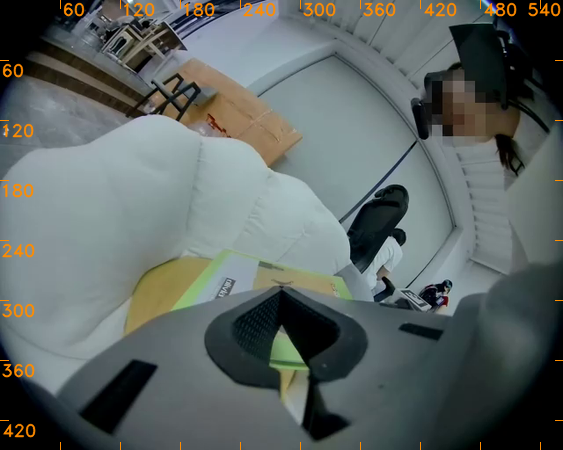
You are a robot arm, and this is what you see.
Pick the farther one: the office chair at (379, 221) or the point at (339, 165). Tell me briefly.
I'd go with the point at (339, 165).
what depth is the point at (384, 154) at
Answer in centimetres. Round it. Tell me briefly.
Its depth is about 122 centimeters.
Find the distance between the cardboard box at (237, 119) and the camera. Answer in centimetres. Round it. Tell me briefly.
The camera is 98 centimeters from the cardboard box at (237, 119).
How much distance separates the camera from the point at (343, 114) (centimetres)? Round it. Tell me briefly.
I'd estimate 117 centimeters.
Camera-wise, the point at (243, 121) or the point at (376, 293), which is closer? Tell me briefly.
The point at (376, 293) sits closer.
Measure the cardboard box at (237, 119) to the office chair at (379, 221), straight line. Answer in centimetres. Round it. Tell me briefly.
They're about 138 centimeters apart.
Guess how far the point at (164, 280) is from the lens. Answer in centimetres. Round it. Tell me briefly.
The camera is 17 centimeters from the point at (164, 280).
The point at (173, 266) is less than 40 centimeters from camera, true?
yes
